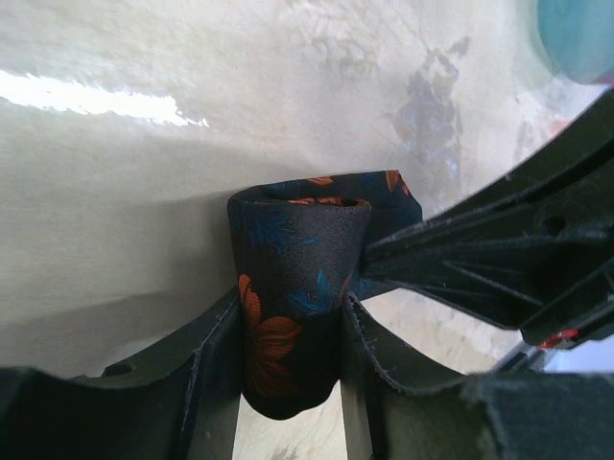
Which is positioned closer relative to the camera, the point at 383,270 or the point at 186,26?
the point at 186,26

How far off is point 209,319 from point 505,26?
1.176ft

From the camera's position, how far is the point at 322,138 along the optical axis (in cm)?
19.2

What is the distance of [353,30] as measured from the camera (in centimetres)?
19.4

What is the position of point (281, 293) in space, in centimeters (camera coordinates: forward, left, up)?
(11.3, 1.0, -1.8)

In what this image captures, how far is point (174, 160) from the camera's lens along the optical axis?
0.139m

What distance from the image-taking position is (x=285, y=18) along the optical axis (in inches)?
6.44

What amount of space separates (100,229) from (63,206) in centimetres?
1.3

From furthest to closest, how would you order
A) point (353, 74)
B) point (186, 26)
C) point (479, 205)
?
point (353, 74) > point (479, 205) > point (186, 26)

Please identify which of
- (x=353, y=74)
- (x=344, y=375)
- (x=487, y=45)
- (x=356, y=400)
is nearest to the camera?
(x=356, y=400)

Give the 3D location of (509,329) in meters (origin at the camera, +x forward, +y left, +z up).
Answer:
(0.177, -0.094, -0.046)

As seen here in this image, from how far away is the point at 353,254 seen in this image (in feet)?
0.413

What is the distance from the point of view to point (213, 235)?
0.156 meters

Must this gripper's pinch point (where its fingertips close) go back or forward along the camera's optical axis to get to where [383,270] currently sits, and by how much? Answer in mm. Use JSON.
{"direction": "forward", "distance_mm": 23}

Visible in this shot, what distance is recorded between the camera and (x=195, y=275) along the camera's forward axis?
0.154 meters

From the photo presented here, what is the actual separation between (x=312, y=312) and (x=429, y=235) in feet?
0.241

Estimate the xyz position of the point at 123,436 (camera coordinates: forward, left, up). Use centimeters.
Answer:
(5.2, 2.7, -2.8)

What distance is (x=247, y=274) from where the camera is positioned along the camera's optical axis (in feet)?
0.383

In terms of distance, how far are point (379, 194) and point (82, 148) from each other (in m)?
0.133

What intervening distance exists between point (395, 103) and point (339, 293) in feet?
0.506

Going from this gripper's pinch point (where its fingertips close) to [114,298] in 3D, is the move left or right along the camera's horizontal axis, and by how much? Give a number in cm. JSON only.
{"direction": "left", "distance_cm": 6.3}

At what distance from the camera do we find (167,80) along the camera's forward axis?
13.3 cm

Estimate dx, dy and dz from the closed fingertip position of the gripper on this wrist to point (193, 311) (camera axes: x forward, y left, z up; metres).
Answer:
(0.008, 0.042, -0.009)

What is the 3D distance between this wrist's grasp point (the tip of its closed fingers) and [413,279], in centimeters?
6.0

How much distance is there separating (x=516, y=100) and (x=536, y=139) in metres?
0.091

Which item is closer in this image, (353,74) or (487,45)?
(353,74)

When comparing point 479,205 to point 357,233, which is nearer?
point 357,233
